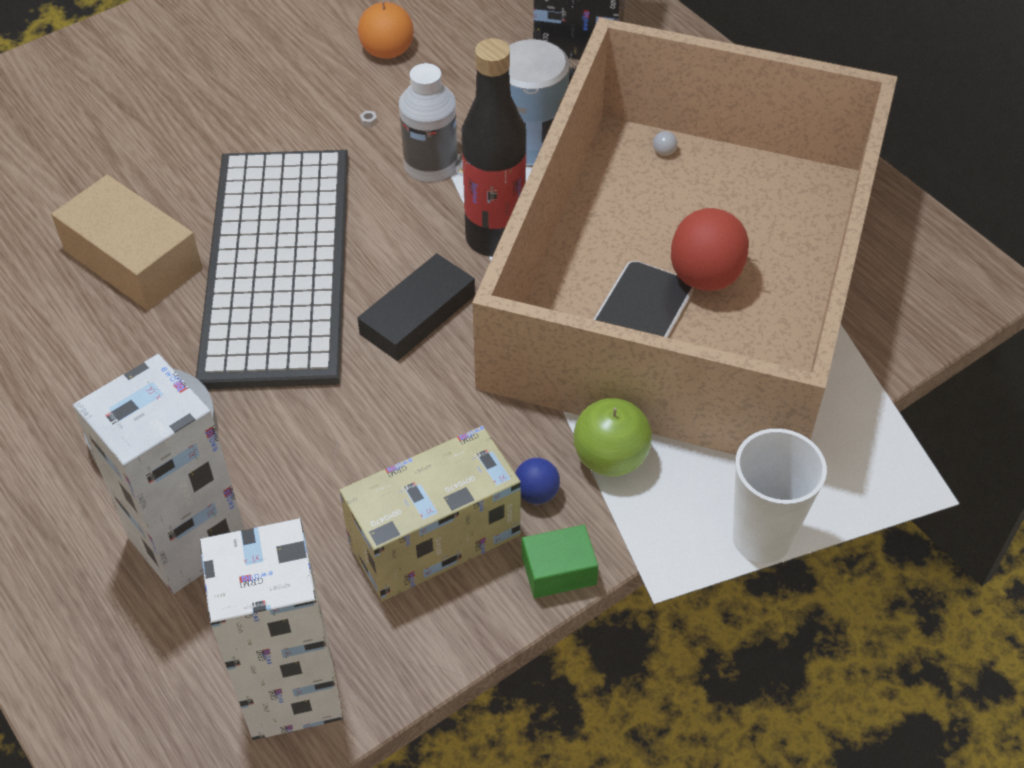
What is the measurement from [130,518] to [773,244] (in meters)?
0.670

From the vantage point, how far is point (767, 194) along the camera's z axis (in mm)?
1429

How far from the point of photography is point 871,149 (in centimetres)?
130.0

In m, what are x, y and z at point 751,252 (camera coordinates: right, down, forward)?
(0.236, -0.129, 1.380)

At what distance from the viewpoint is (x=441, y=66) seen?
155.7cm

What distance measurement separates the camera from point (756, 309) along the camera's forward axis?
4.380ft

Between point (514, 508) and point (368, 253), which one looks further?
point (368, 253)

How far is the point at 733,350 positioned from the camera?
51.35 inches

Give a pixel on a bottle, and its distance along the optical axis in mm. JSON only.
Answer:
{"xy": [428, 126], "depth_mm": 1385}

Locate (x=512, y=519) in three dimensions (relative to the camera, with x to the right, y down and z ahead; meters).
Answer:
(0.000, 0.112, 1.159)

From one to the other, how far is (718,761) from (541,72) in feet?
3.097

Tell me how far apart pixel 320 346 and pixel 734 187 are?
46.0 centimetres

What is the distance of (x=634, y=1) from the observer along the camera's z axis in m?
1.628

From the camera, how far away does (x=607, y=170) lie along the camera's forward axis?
1451 mm

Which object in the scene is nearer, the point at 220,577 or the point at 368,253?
the point at 220,577

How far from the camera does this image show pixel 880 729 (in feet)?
6.078

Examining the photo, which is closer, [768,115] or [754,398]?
[754,398]

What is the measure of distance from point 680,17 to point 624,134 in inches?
8.43
